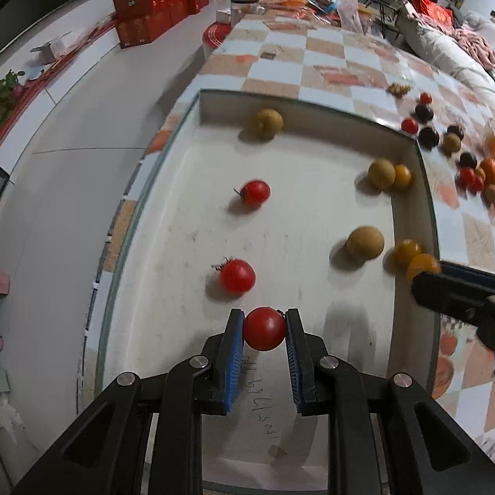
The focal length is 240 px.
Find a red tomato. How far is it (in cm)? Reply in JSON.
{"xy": [264, 328], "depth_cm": 11.0}
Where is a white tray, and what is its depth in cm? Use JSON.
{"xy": [301, 229], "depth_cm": 17.3}
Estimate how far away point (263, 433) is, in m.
0.128
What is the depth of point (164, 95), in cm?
97.1
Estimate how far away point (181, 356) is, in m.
0.142
